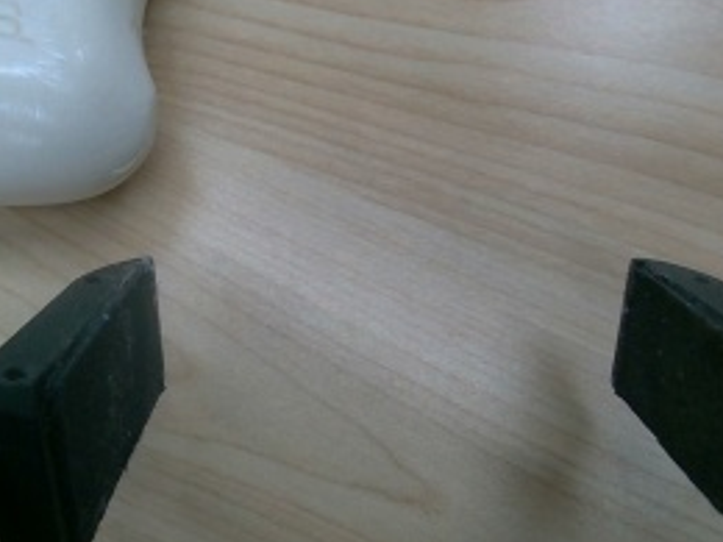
distance from the surface at [474, 87] to the surface at [507, 145] is roughly 0.017 m
distance from the surface at [304, 182] to the surface at [399, 198] is roughly 0.020 m
distance from the surface at [126, 535] to the surface at [137, 204] is roughly 0.063 m
Of the surface at [126, 535] and the surface at [137, 204], the shallower in depth is the surface at [126, 535].
The depth of the surface at [304, 182] is 0.127 m.
The z-distance from the camera to the surface at [507, 145] is 0.132 m.
The surface at [610, 9] has a depth from the camera of 0.147 m.
The distance from the camera to the surface at [474, 87] is 0.137 m.
